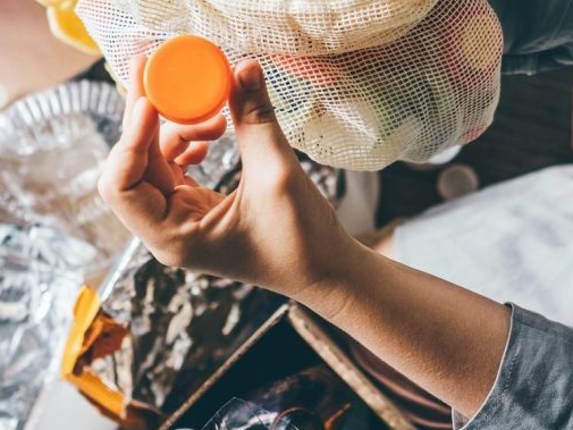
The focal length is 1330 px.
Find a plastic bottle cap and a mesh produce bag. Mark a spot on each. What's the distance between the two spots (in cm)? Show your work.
Plastic bottle cap: pixel (187, 79), depth ≈ 61.5 cm
Mesh produce bag: pixel (306, 24), depth ≈ 65.3 cm
Difference across the image ≈ 6.1 cm
Depth difference = 65.3 - 61.5 = 3.8 cm
Straight-line distance = sqrt(difference across the image^2 + depth difference^2) = sqrt(6.1^2 + 3.8^2) = 7.2 cm
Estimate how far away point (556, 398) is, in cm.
67.6
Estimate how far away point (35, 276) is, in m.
0.955
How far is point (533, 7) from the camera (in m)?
0.745
